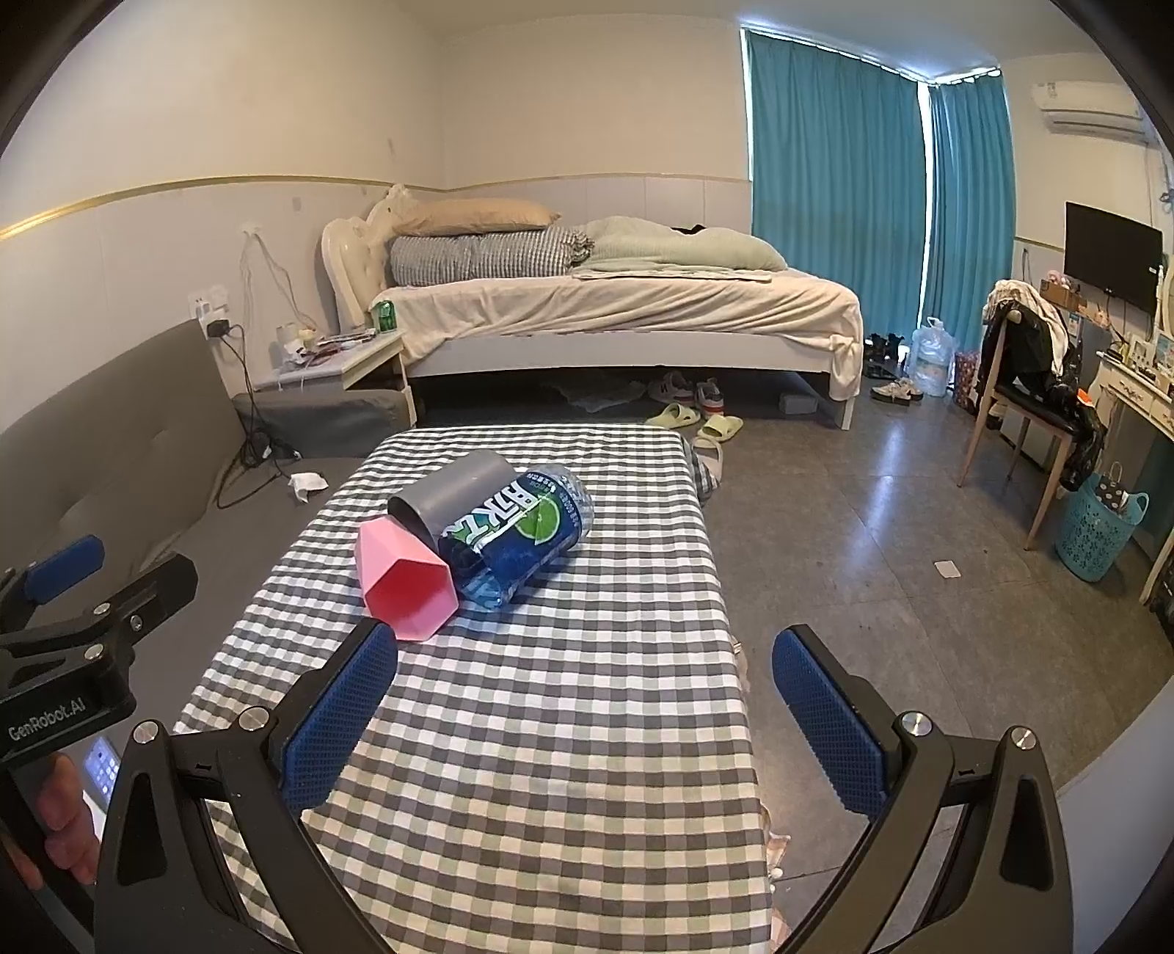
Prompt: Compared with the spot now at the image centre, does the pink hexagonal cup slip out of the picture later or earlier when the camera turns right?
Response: Earlier

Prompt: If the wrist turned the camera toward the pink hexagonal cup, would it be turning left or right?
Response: Left

